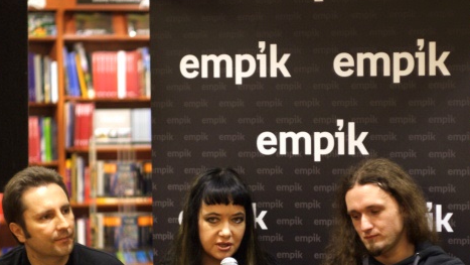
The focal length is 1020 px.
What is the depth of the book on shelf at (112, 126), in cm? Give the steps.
Edges: (92, 126), (131, 127)
Actual size: about 28.9 cm
Apparent size = sqrt((131 - 92)^2 + (127 - 126)^2) = 39 px
Distance from the camera = focal length * actual size / apparent size = 1020 * 28.9 / 39 = 755.8 cm
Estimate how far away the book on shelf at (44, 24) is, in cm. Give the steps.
Edges: (27, 24), (56, 24)
Actual size: about 21.9 cm
Apparent size = 56 - 27 = 29 px
Distance from the camera = focal length * actual size / apparent size = 1020 * 21.9 / 29 = 770.3 cm
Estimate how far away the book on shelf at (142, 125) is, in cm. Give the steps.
Edges: (141, 108), (141, 143)
Actual size: about 26.4 cm
Apparent size = 143 - 108 = 35 px
Distance from the camera = focal length * actual size / apparent size = 1020 * 26.4 / 35 = 769.4 cm
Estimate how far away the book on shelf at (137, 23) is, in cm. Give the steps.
Edges: (137, 13), (137, 36)
Actual size: about 18.2 cm
Apparent size = 36 - 13 = 23 px
Distance from the camera = focal length * actual size / apparent size = 1020 * 18.2 / 23 = 807.1 cm
